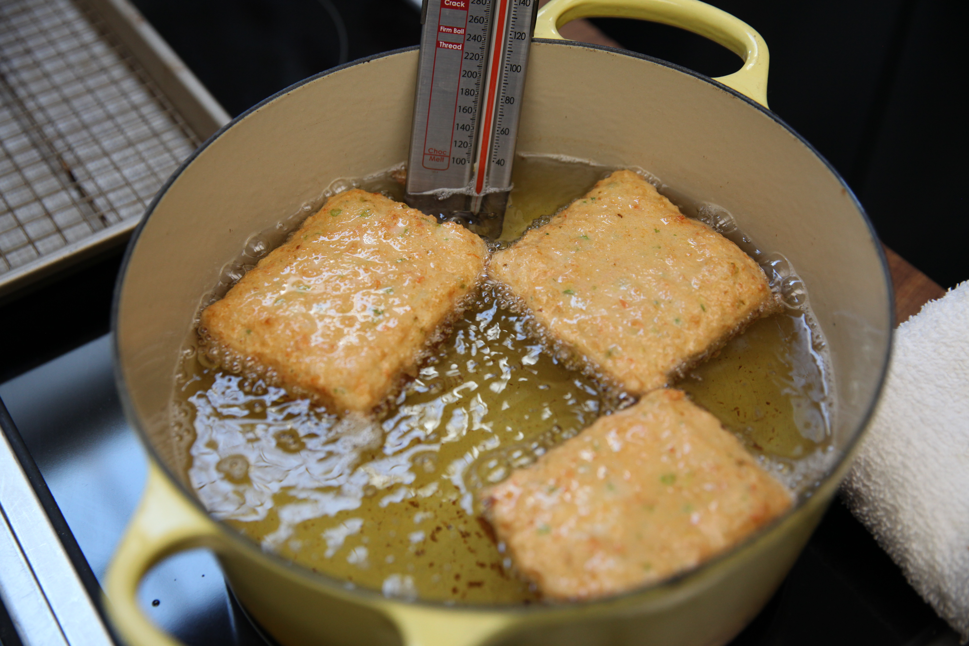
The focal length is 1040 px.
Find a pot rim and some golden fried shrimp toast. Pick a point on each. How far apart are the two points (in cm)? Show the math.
Pot rim: pixel (494, 607), depth ≈ 30.9 cm
Golden fried shrimp toast: pixel (633, 500), depth ≈ 38.2 cm
Offset across the image ≈ 5.5 cm
Depth offset = 38.2 − 30.9 = 7.3 cm
Straight-line distance = √(offset across the image² + depth offset²) = √(5.5² + 7.3²) = 9.1 cm
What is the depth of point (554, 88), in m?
0.521
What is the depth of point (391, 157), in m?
0.541
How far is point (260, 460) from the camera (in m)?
0.425
